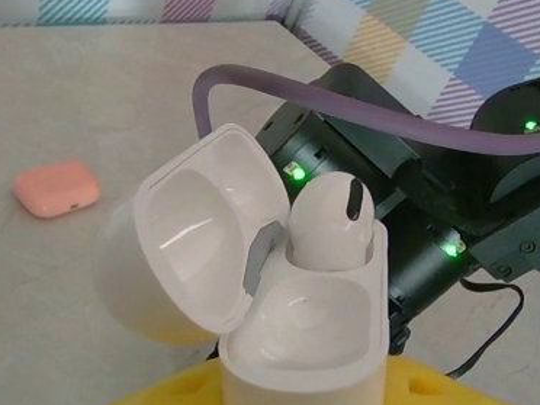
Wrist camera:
distance from camera to the seated white earbud?
Answer: In this image, the depth of the seated white earbud is roughly 9.0 centimeters.
If I drew a straight line from the lid near x=187, y=251 to the salmon-pink case near x=57, y=187, how long would it be?
Answer: The estimated distance from the salmon-pink case near x=57, y=187 to the lid is 39.7 centimeters.
The salmon-pink case near x=57, y=187 — how long is it?
Answer: The span of the salmon-pink case near x=57, y=187 along its longest direction is 6.1 centimeters.
Need depth of the white charging case near x=304, y=353 from the camera.
Answer: The camera sees the white charging case near x=304, y=353 at a depth of 6.8 centimeters.
Kindly provide the distance between the seated white earbud near x=328, y=222 and the white charging case near x=304, y=353.
Answer: A straight line from the seated white earbud to the white charging case near x=304, y=353 would be 2.7 centimeters long.
